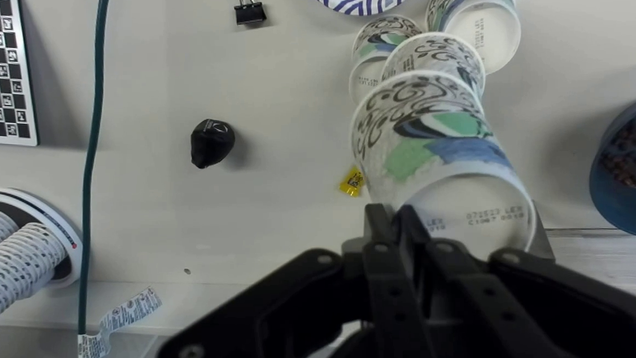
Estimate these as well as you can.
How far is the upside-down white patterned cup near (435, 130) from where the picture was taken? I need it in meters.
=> 0.180
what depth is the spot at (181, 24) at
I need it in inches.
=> 19.5
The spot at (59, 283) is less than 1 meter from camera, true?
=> Yes
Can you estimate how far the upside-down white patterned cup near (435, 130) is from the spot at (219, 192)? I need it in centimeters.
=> 48.9
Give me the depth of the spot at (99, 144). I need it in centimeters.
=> 62.3
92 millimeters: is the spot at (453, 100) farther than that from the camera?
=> Yes
